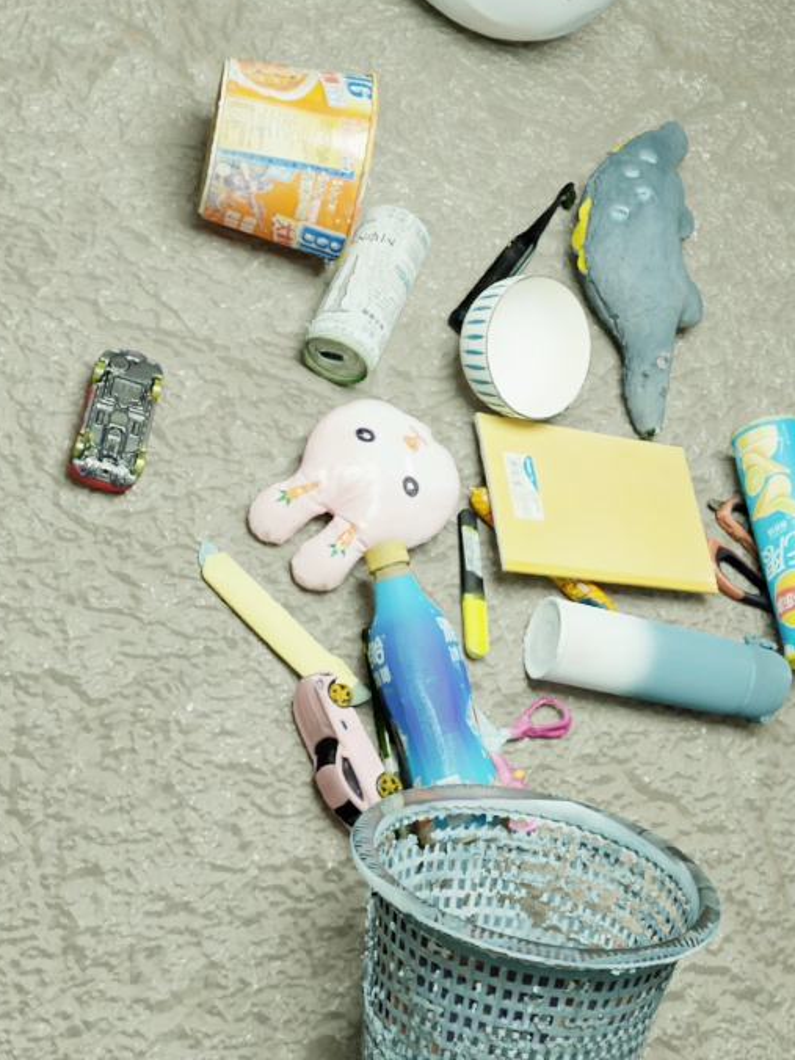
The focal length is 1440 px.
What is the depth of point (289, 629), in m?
1.00
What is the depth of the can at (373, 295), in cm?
113.5
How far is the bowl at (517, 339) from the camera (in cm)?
117.1
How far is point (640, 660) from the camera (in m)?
1.10
